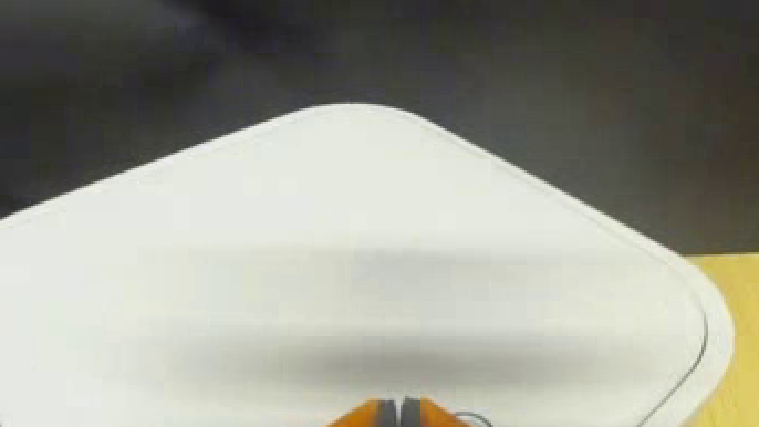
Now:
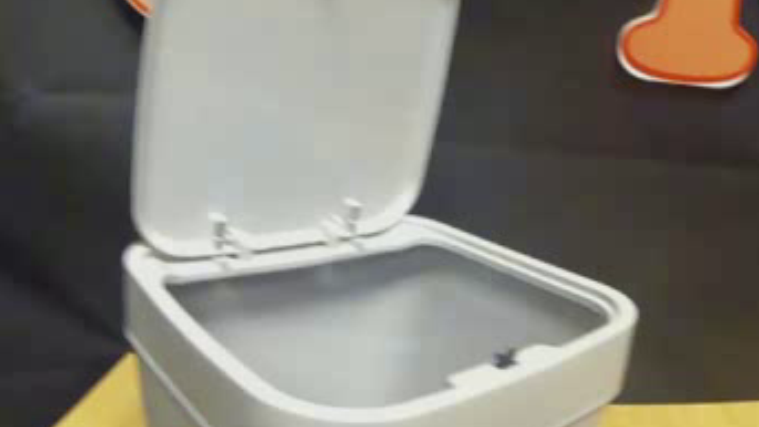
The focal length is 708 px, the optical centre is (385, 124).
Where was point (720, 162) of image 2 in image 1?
out of view
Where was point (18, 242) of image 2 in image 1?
out of view
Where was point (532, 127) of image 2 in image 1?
out of view
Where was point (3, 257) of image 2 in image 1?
out of view
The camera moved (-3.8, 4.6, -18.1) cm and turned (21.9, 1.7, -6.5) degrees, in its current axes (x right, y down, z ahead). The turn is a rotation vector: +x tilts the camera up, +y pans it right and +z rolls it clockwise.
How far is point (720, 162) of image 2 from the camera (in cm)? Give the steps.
In image 1: out of view, so can't triangulate
Estimated depth ≈ 60.4 cm
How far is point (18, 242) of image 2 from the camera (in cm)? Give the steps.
In image 1: out of view, so can't triangulate
Estimated depth ≈ 65.1 cm
